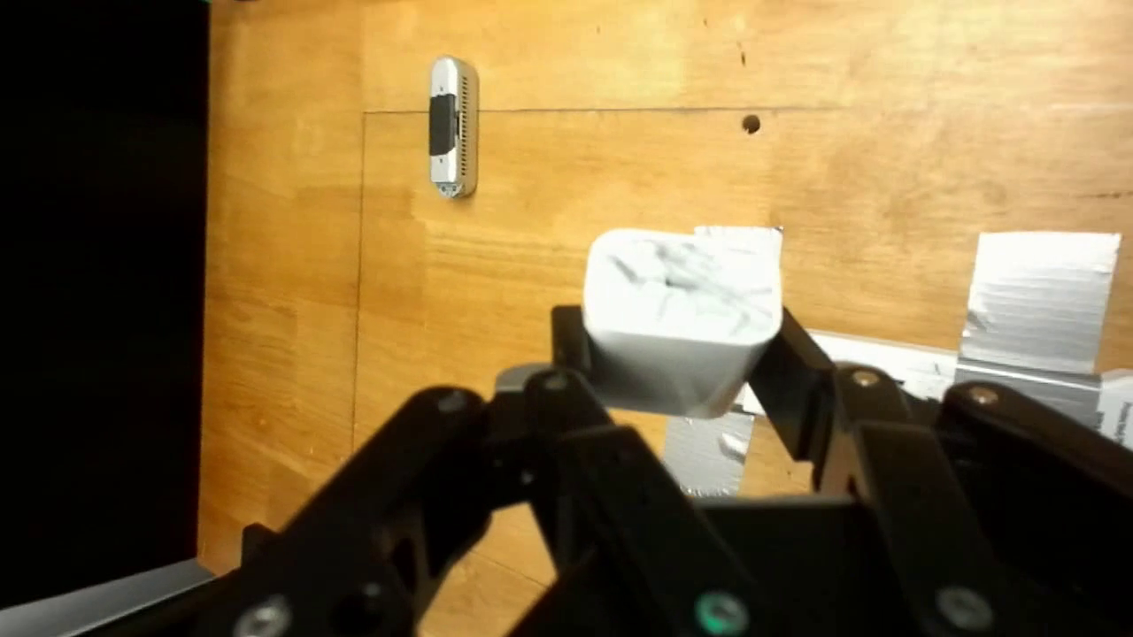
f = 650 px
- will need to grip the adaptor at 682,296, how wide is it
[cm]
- Something like 4.3 cm.
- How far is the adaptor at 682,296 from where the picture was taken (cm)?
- It's about 14.6 cm away.
